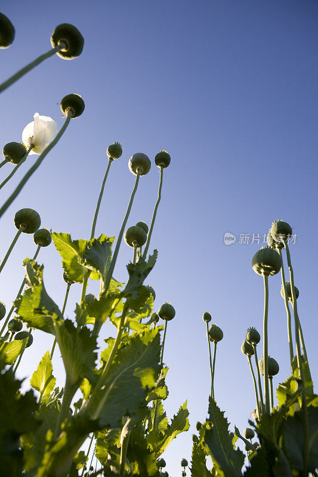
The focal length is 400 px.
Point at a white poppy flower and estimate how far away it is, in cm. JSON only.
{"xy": [39, 133], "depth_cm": 73.9}
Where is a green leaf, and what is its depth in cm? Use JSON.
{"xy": [129, 378], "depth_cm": 45.1}
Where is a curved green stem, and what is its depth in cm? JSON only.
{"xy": [265, 343], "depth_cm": 51.0}
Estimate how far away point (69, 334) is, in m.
0.435
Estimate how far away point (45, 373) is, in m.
0.596
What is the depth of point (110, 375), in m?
0.459
